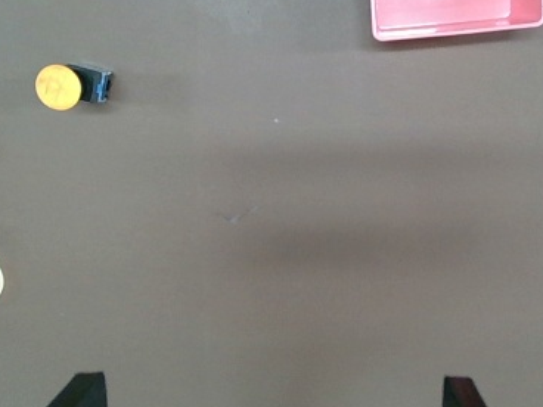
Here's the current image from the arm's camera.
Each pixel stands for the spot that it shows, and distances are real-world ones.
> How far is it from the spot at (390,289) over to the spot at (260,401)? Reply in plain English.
Around 19.8cm, point to point.
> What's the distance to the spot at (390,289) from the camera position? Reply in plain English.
Looks like 60.4cm.
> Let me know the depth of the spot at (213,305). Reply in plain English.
I'd estimate 63.0cm.
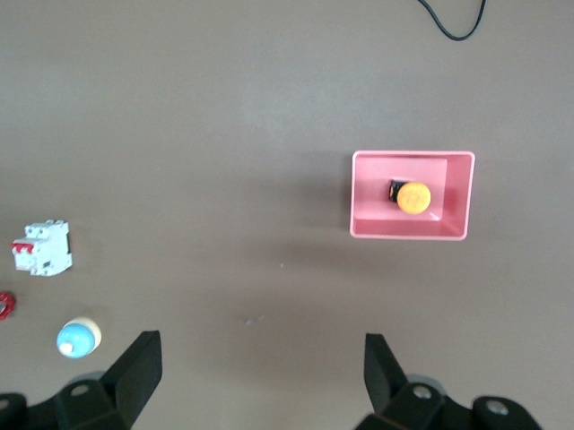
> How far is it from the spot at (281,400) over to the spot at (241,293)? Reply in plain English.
Around 20.3cm, point to point.
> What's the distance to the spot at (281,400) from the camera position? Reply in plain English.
Looks like 58.4cm.
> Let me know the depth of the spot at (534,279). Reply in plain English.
I'd estimate 50.5cm.
